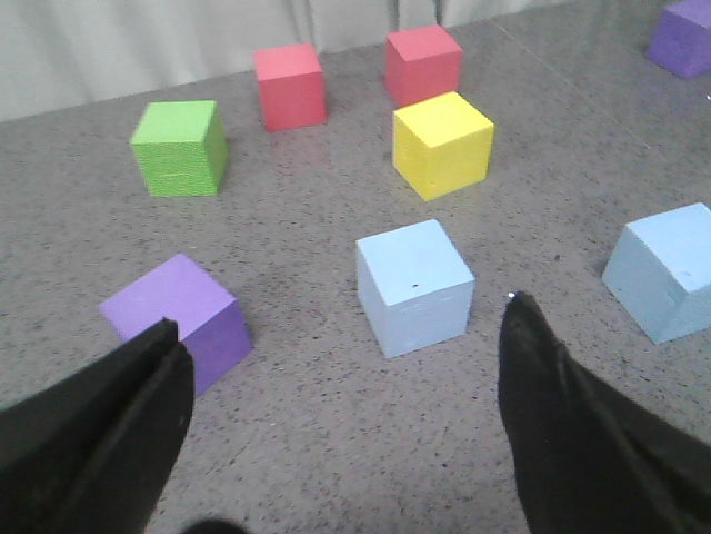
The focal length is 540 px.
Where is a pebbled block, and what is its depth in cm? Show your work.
Location: (667, 269)
Edge pixels: (656, 215), (656, 343)
Size in the image = 343 - 215 = 128 px
Real size ≈ 8.4 cm
Distance from the camera = focal length · real size / size in the image = 540 · 8.4 / 128 = 35.4 cm
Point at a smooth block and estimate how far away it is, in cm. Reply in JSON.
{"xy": [414, 286], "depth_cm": 33.3}
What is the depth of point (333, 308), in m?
0.398
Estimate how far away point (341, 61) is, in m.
0.647
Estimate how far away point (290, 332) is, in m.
0.386
